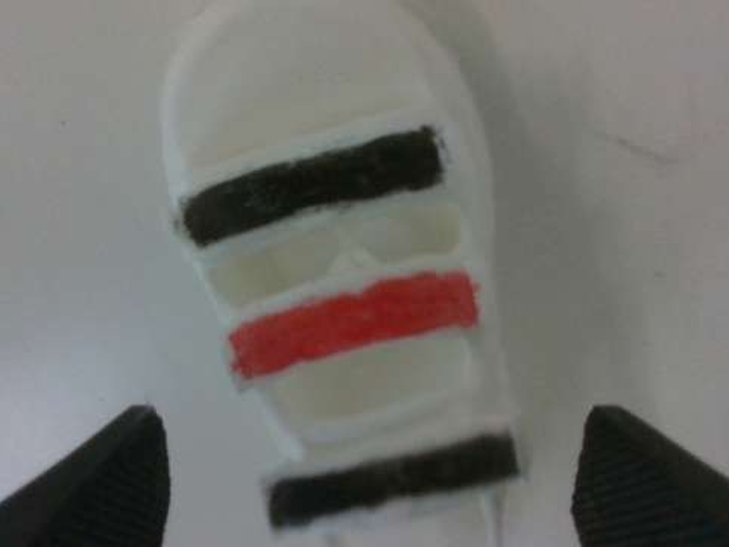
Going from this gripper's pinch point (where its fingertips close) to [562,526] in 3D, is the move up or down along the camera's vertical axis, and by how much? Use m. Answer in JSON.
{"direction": "down", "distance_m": 0.031}

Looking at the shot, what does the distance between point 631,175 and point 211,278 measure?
0.081 metres

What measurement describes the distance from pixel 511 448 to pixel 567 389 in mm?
60

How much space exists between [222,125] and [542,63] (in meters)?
0.057

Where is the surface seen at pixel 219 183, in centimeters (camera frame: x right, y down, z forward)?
(-2.0, -1.3, 9.4)

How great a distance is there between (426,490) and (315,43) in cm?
6.4

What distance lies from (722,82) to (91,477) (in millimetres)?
120

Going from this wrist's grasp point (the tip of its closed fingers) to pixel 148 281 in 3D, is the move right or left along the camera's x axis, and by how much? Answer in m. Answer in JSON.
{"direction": "left", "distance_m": 0.046}

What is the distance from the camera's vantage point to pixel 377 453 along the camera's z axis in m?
0.097

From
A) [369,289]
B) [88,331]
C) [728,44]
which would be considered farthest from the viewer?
[88,331]

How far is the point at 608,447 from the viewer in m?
0.107

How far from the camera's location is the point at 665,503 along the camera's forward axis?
91 millimetres

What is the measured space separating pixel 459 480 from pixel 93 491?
1.90 inches

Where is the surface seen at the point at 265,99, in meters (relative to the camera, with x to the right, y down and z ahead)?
(-0.014, -0.025, 0.098)

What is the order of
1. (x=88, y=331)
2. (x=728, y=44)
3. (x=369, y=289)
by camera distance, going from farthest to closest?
(x=88, y=331), (x=728, y=44), (x=369, y=289)

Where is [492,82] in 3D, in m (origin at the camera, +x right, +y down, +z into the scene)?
(0.022, -0.033, 0.121)

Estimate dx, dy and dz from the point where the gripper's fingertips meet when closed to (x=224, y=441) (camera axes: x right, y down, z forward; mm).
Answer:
(-35, 7, 39)

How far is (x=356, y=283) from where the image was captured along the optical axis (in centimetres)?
9.4

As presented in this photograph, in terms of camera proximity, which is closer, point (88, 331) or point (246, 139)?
point (246, 139)

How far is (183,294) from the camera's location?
0.456ft

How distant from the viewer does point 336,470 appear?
0.098 m

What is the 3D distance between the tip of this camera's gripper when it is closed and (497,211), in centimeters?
5.1

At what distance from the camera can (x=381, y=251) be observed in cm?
9.8

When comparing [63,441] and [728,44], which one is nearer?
[728,44]

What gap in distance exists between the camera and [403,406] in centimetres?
9.9

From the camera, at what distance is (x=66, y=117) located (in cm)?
12.0

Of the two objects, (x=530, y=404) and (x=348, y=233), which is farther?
(x=530, y=404)
